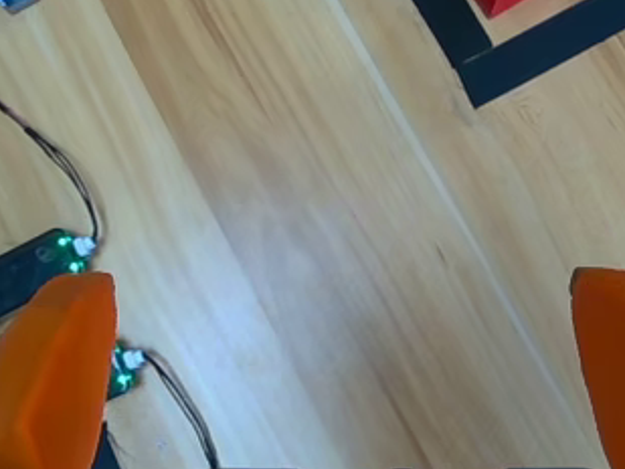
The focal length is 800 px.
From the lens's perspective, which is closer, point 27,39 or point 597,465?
point 597,465

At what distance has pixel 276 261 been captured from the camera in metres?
0.336

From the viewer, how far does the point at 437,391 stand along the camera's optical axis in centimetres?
32.6

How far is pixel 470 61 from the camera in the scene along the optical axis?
1.115 ft

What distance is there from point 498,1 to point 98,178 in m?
0.184

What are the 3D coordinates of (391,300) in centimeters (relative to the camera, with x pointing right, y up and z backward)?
(3.3, -2.8, -33.1)

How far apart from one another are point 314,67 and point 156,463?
181 mm

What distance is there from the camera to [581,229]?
0.329 metres

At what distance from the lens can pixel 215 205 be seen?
1.117 feet

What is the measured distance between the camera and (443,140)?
337 millimetres

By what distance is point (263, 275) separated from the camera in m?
0.336

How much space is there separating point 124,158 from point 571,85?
0.194m

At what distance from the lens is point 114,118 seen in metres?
0.348

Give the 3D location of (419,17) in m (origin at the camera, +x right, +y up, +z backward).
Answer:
(0.046, 0.094, -0.344)

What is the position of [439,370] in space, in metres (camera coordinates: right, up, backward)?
(0.053, -0.056, -0.326)

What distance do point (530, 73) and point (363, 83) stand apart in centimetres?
7.1

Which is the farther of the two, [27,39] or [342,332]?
[27,39]

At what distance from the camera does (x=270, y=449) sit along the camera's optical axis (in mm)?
327

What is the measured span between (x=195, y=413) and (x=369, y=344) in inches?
3.08

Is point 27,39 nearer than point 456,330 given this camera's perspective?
No
